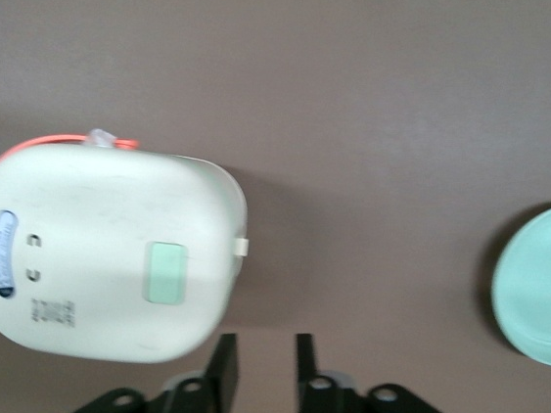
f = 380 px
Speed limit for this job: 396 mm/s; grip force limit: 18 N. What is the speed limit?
The speed limit is 396 mm/s.
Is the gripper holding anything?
No, there is nothing between its fingers.
When you look at this photo, can you tell me which of the two, the spot at (353, 172) or the point at pixel (103, 263), is positioned farther away from the camera that took it?
the spot at (353, 172)
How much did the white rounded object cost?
I can't tell its price from the photo.
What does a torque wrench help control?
It helps control how tightly a bolt or nut is turned.
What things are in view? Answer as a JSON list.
["white rounded object with an orange-red strip", "turquoise round object", "black gripper fingers", "grey-brown surface"]
